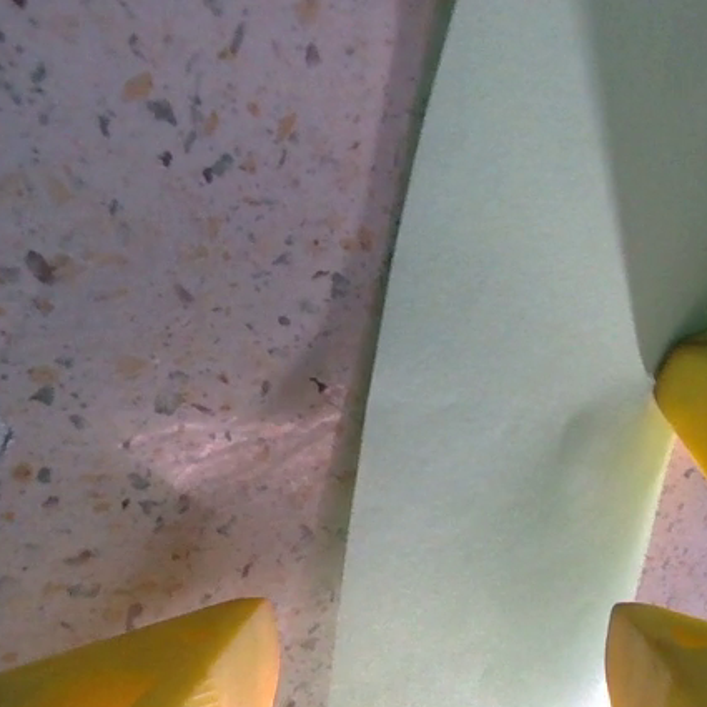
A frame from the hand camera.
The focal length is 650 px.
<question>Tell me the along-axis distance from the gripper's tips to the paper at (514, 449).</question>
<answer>1.7 in</answer>
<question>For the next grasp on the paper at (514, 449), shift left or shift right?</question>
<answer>Right</answer>
